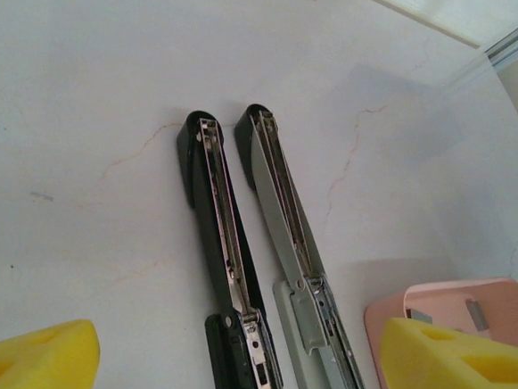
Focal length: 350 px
(1) How far laterally do the gripper fingers have to travel to be aligned with the shallow pink tray at pixel x=443, y=302?
Solution: Right 194 mm.
(2) would 400 mm of forward travel leave the gripper short of the shallow pink tray at pixel x=443, y=302
Write 1 for yes and 0 for no.
Solution: 0
